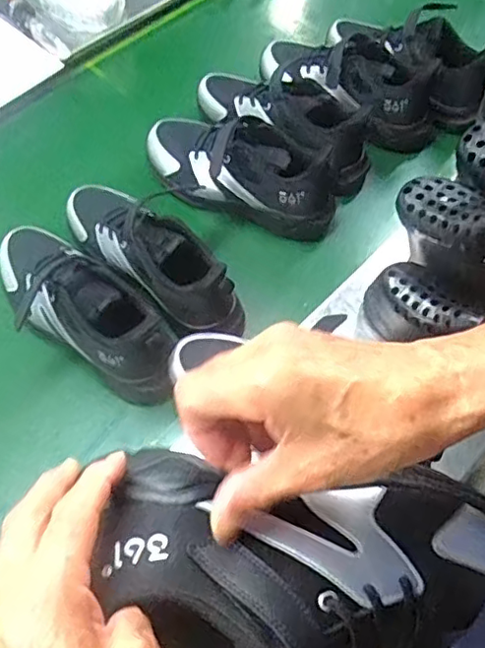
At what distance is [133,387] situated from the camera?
643mm

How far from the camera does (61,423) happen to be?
0.645 m

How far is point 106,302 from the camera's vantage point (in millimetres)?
613

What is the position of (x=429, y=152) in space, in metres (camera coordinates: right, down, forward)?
(0.273, -0.250, 0.858)

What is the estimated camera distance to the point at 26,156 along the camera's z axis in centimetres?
82.9

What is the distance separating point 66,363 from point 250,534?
43.8 centimetres

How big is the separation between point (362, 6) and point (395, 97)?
0.414 m

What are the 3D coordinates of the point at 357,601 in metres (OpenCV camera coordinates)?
(0.057, 0.138, 0.296)

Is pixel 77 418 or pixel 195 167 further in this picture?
pixel 195 167

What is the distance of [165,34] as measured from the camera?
986mm

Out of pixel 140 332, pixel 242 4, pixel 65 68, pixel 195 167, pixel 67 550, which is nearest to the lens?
pixel 67 550

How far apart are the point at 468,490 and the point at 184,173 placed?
552 millimetres

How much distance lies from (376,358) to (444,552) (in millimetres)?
129

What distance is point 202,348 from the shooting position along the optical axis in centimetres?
61.1

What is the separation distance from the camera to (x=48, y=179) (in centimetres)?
83.5

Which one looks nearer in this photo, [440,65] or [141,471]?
[141,471]

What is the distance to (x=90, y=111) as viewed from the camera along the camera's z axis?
0.881 metres

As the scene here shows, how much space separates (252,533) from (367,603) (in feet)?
0.217

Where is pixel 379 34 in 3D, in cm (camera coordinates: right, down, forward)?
(20.3, -42.7, 87.2)

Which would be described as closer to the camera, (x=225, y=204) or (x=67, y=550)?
(x=67, y=550)

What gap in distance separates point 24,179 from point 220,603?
0.704 meters

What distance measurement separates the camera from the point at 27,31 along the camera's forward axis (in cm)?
88.3

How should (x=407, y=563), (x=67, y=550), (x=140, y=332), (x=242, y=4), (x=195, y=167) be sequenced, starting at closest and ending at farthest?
(x=67, y=550) < (x=407, y=563) < (x=140, y=332) < (x=195, y=167) < (x=242, y=4)
